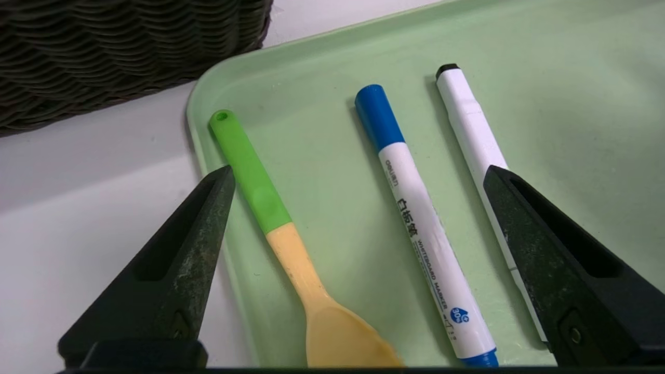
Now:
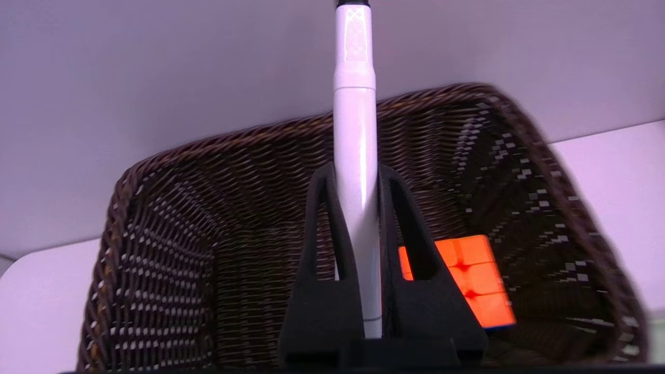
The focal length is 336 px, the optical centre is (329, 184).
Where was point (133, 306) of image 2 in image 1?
out of view
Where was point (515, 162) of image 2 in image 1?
out of view
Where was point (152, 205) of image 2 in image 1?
out of view
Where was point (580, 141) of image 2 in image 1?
out of view
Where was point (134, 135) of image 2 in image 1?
out of view
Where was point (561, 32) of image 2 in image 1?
out of view
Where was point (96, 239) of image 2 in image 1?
out of view
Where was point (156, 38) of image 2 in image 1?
out of view
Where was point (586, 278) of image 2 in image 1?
out of view
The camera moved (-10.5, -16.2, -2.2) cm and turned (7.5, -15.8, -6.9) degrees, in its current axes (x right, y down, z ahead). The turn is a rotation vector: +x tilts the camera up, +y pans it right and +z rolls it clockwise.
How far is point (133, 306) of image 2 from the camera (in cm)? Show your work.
Same point in image 1: out of view, so can't triangulate
Estimated depth ≈ 21.6 cm
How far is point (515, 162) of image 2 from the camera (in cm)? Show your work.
Same point in image 1: out of view, so can't triangulate
Estimated depth ≈ 23.0 cm
